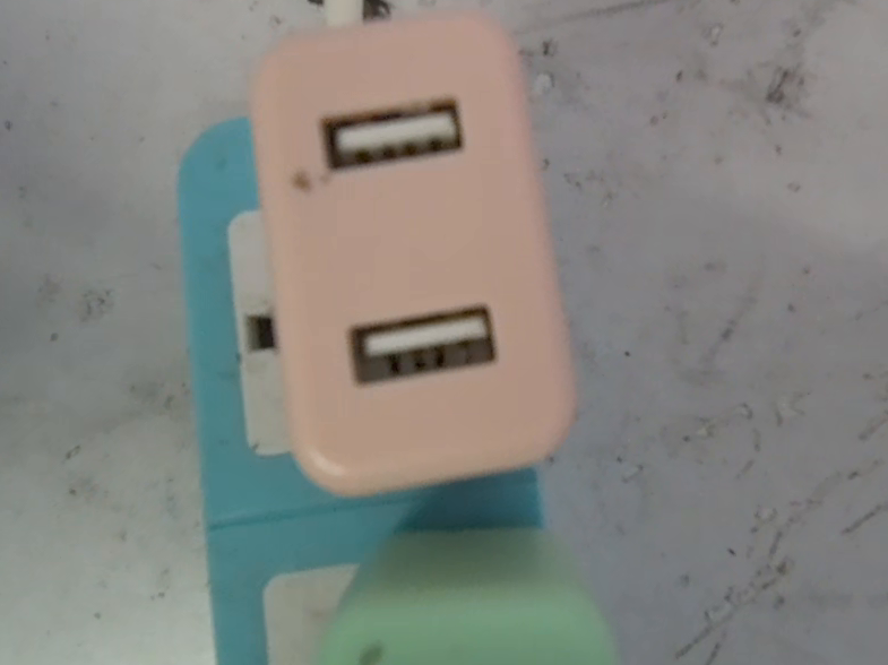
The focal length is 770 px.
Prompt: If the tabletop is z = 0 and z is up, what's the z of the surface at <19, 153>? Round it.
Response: 0 cm.

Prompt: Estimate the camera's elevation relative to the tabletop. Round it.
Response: 14 cm.

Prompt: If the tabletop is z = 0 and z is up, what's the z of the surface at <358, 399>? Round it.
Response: 8 cm.

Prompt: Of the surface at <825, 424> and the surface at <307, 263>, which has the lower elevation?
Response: The surface at <825, 424>.

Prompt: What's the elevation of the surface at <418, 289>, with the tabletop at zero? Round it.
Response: 8 cm.

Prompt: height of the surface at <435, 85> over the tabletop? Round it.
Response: 8 cm.

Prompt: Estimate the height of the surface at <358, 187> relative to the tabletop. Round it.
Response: 8 cm.

